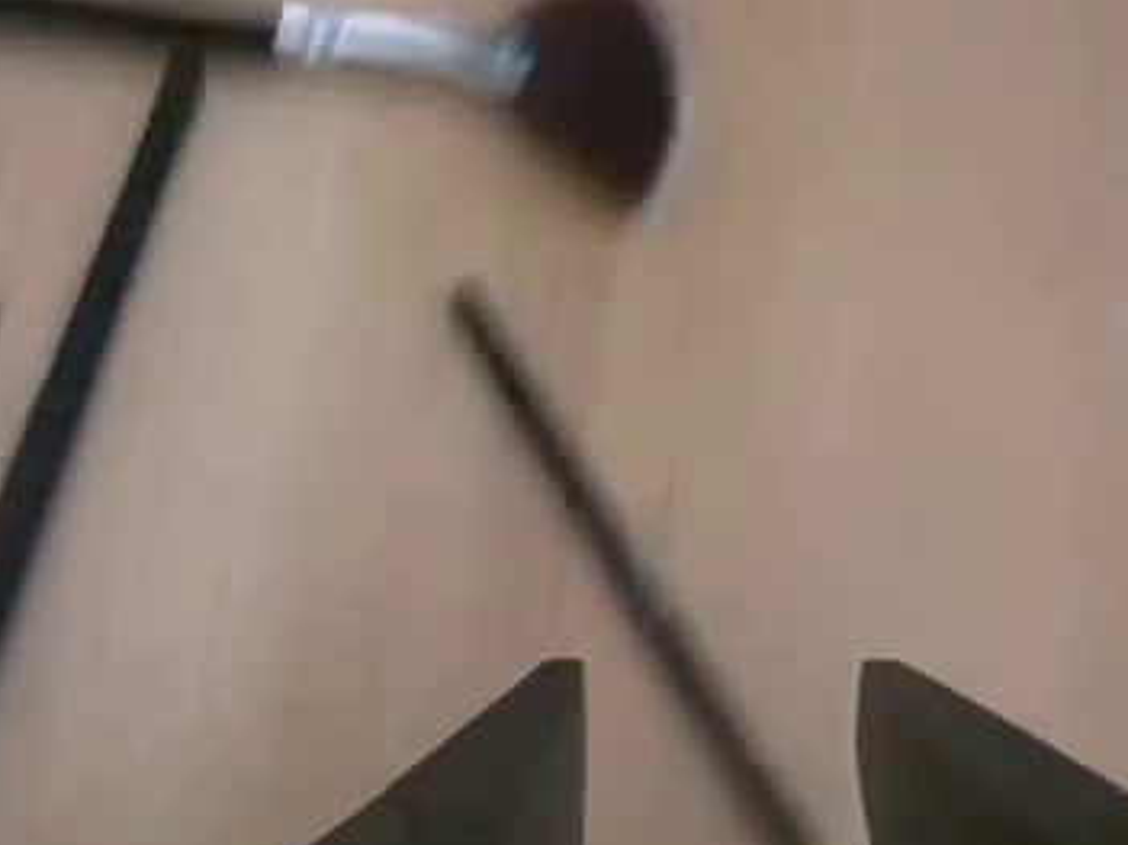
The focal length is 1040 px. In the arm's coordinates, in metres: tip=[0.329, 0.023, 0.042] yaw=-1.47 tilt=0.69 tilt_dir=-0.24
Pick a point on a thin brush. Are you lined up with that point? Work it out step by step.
Thin brush: pixel (644, 634)
Going straight down, the gripper lands at: (612, 739)
Offset right in the image ≈ 0.005 m
Offset up in the image ≈ 0.016 m
Image right, in the arm's axes = (cos(yaw), sin(yaw)) = (cos(-1.47), sin(-1.47)) = (0.101, -0.995)
Image up, in the arm's axes = (-sin(yaw), cos(yaw)) = (0.995, 0.101)
Move = offset right × image right + offset up × image up = 0.005 × (0.101, -0.995) + 0.016 × (0.995, 0.101) = (0.016, -0.003) m
Target = tip + move = (0.329, 0.023) + (0.016, -0.003) = (0.345, 0.020) m
Distance to move = √(0.016² + (-0.003)²) = 0.016 m
Lined up (within 0.02 m)? 0.016 < 0.02, so yes
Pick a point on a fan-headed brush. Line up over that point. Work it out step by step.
Fan-headed brush: pixel (483, 56)
Going straight down, the gripper lands at: (612, 739)
Offset right in the image ≈ -0.026 m
Offset up in the image ≈ 0.114 m
Image right, in the arm's axes = (cos(yaw), sin(yaw)) = (cos(-1.47), sin(-1.47)) = (0.101, -0.995)
Image up, in the arm's axes = (-sin(yaw), cos(yaw)) = (0.995, 0.101)
Move = offset right × image right + offset up × image up = -0.026 × (0.101, -0.995) + 0.114 × (0.995, 0.101) = (0.111, 0.037) m
Target = tip + move = (0.329, 0.023) + (0.111, 0.037) = (0.440, 0.060) m
Distance to move = √(0.111² + 0.037²) = 0.117 m
Already lined up (within 0.02 m)? 0.117 ≥ 0.02, so no
